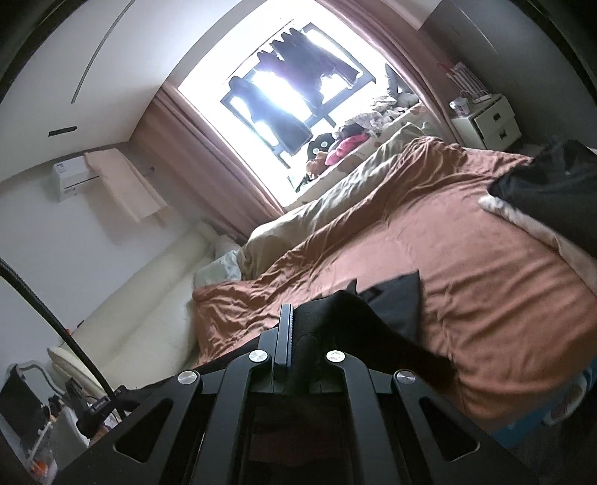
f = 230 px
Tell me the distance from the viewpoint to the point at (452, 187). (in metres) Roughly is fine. Roughly 0.62m
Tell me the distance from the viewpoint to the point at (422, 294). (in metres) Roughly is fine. Roughly 0.40m
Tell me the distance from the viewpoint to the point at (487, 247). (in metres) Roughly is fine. Roughly 0.34m
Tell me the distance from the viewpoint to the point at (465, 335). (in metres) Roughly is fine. Roughly 0.26m
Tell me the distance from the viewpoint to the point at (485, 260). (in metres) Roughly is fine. Roughly 0.33m
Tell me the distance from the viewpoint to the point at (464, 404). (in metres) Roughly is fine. Roughly 0.18m
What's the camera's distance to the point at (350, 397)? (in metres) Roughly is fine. Roughly 0.06m
